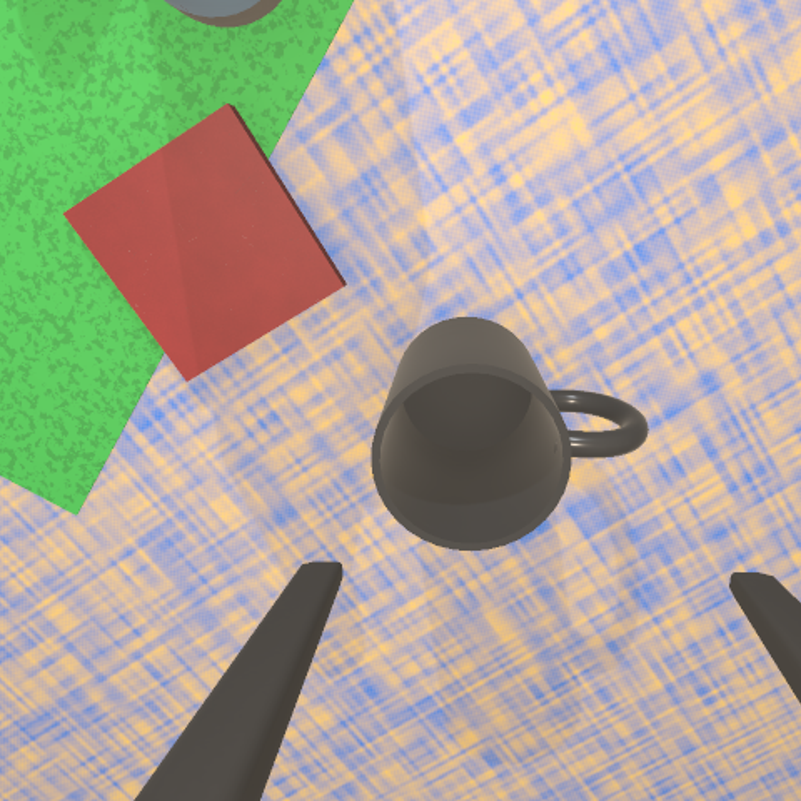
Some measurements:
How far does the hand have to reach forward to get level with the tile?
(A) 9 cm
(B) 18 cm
(B)
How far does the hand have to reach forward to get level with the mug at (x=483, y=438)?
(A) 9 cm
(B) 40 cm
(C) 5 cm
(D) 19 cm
(D)
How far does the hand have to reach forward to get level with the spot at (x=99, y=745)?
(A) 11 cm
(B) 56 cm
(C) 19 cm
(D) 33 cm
(C)
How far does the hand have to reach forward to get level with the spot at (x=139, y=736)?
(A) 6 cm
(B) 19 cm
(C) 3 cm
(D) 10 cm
(B)
